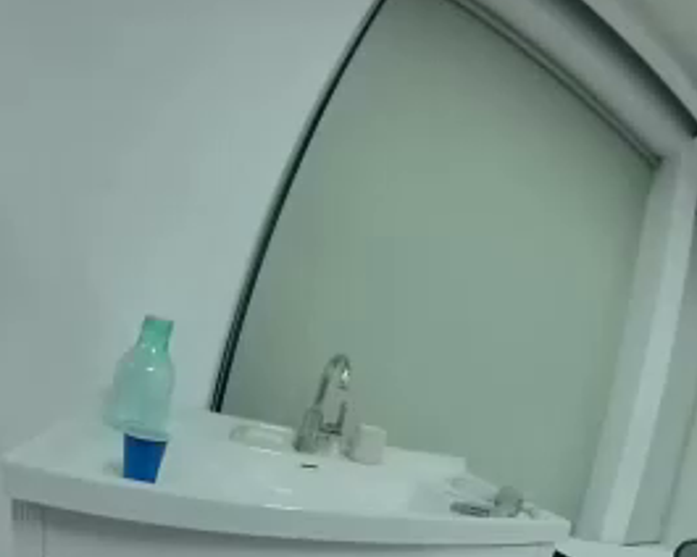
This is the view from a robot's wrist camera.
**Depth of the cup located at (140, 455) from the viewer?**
0.54 m

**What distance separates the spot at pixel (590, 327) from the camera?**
1.54 m

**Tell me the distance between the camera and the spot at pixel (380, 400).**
1.24 m

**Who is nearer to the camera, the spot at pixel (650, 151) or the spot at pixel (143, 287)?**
the spot at pixel (143, 287)

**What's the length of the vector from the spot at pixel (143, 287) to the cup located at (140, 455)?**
0.54 m

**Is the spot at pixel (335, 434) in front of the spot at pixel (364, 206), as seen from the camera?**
yes

